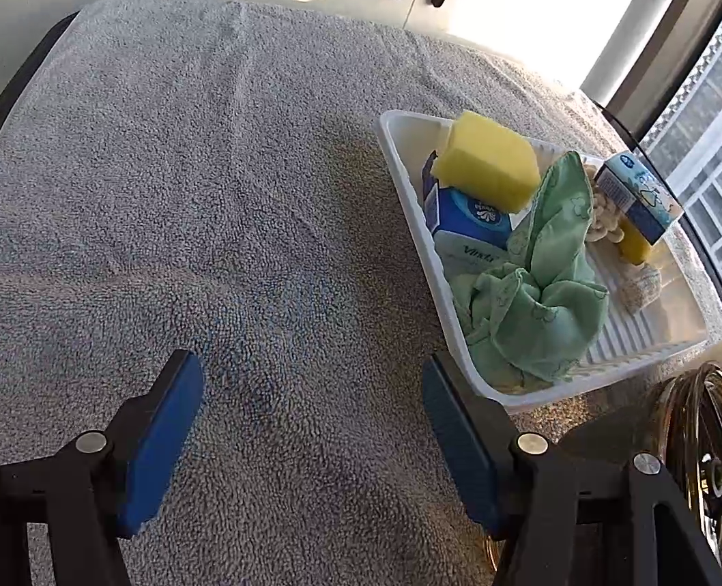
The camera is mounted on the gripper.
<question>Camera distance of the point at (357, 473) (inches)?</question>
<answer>Maybe 6.4 in.</answer>
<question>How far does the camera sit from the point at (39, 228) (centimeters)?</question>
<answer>Approximately 16.3 cm.</answer>
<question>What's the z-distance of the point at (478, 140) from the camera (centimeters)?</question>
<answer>Maybe 22.7 cm.</answer>
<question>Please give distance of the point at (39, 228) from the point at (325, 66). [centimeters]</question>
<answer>It comes to 26.1 cm.</answer>
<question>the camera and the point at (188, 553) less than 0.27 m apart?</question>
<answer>yep</answer>
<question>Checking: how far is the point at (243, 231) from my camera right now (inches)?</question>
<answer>Close to 8.1 in.</answer>
